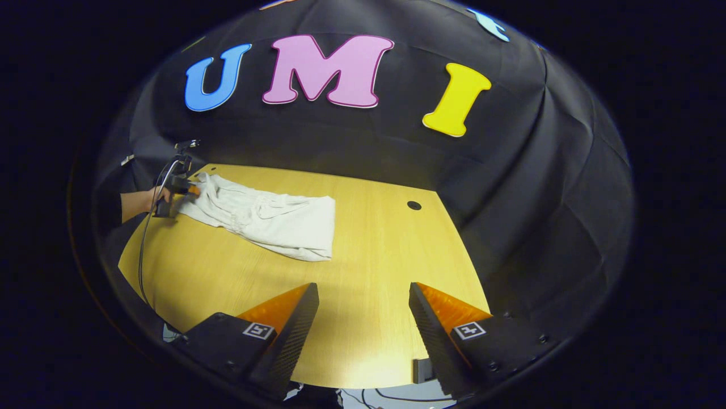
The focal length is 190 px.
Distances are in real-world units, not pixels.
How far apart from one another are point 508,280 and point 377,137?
0.801 m

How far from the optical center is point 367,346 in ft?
0.803

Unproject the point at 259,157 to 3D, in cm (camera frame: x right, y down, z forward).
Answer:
(-42.5, -23.7, 62.4)

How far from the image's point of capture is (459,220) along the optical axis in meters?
0.732

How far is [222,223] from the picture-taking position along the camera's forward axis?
40.6cm

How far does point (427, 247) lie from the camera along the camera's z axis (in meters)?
0.482

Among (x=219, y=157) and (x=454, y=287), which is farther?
(x=219, y=157)

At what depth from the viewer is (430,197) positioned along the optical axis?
2.312 ft

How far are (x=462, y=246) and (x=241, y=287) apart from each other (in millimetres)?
616

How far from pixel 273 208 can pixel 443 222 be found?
1.797 feet

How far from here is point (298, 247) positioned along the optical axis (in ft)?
1.289

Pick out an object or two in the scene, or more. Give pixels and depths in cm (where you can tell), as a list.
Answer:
- table [368,255]: 43.2 cm
- trousers [266,218]: 44.1 cm
- cable [140,258]

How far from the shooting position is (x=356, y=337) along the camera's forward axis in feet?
0.851

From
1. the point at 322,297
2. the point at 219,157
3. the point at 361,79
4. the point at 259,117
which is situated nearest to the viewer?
the point at 322,297

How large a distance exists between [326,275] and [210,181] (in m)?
0.583

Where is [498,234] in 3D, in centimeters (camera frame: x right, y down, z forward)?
(54.1, 11.5, 58.0)

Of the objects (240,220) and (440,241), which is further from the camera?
(440,241)

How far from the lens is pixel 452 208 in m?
0.740
